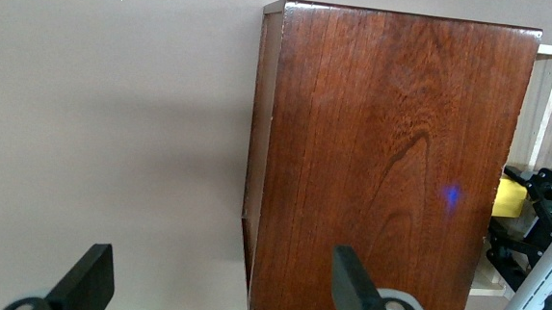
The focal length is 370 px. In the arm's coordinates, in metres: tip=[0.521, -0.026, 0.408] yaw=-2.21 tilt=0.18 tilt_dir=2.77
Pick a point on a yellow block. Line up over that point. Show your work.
Yellow block: at (510, 194)
Where the gripper would land: (226, 82)
Offset right in the picture ≈ 0.342 m
Offset up in the picture ≈ -0.116 m
Picture right, in the arm's axes = (cos(yaw), sin(yaw)) = (cos(-2.21), sin(-2.21)) = (-0.597, -0.803)
Picture up, in the arm's axes = (-sin(yaw), cos(yaw)) = (0.803, -0.597)
Move = offset right × picture right + offset up × picture up = 0.342 × (-0.597, -0.803) + (-0.116) × (0.803, -0.597) = (-0.297, -0.205) m
New position = tip + move = (0.521, -0.026) + (-0.297, -0.205) = (0.224, -0.231) m
Length of the move = √((-0.297)² + (-0.205)²) = 0.361 m
Lined up already (within 0.02 m)? 0.361 ≥ 0.02, so no
